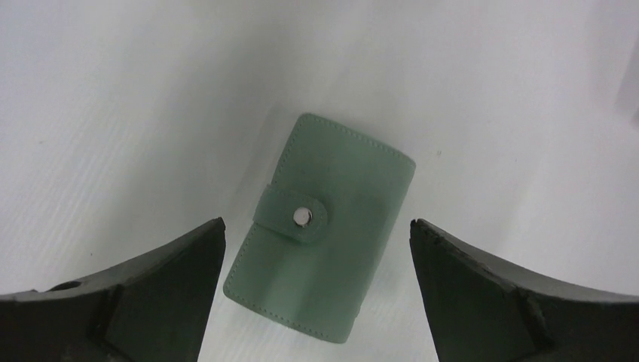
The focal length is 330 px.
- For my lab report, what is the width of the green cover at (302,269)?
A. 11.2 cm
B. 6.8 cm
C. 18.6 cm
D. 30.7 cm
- B
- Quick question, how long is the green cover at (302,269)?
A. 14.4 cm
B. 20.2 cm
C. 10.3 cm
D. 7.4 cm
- C
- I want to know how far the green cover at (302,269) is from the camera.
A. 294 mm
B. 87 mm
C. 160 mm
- C
